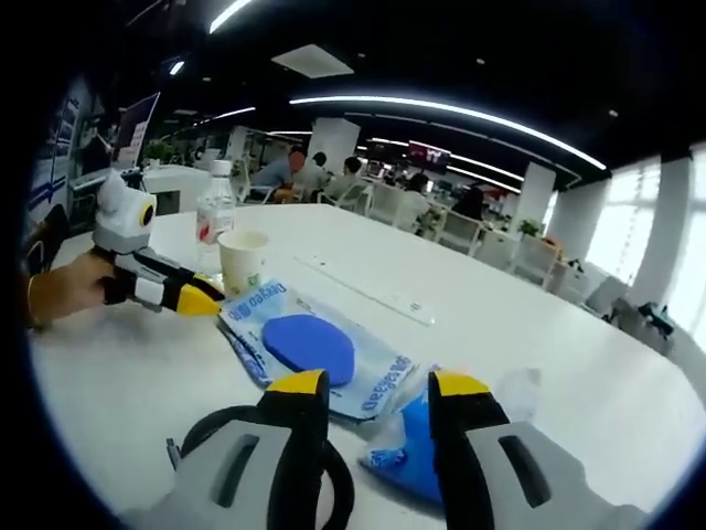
The z-distance from the camera to the spot at column 373, row 346 is 0.25m.
From the camera, the spot at column 434, row 125 is more distant than the spot at column 442, row 353 by 4.29m.
Of the spot at column 471, row 157 and the spot at column 444, row 243, the more remote from the camera is the spot at column 471, row 157.
In the real scene, the spot at column 444, row 243 and the spot at column 442, row 353 are separated by 2.68m, point to point.
The direct distance between the spot at column 373, row 346 and the spot at column 434, row 125 works out to 5.67m.
